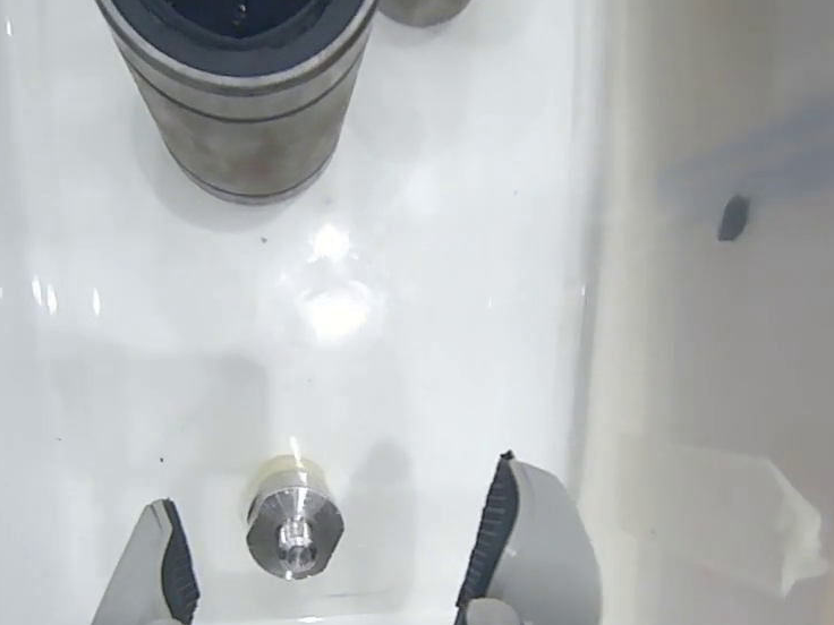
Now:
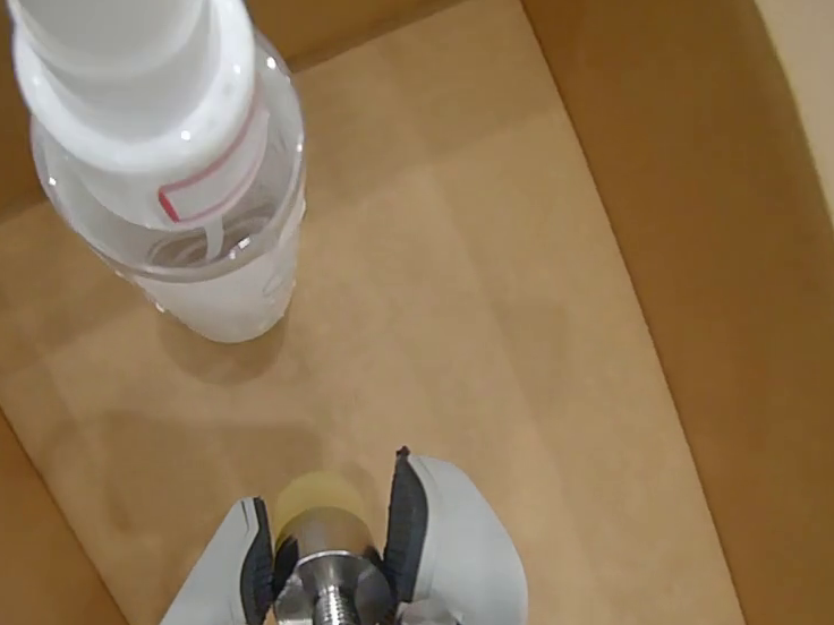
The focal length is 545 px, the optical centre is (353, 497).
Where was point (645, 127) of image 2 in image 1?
out of view
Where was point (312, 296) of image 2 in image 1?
out of view
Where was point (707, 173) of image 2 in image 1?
out of view
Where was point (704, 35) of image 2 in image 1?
out of view
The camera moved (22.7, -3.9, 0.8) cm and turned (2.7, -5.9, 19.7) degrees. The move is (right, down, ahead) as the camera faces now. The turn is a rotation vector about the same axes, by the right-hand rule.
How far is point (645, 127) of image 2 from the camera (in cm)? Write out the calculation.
In image 1: out of view, so can't triangulate
Estimated depth ~ 14.3 cm
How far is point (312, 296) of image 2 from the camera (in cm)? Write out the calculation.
In image 1: out of view, so can't triangulate
Estimated depth ~ 17.0 cm
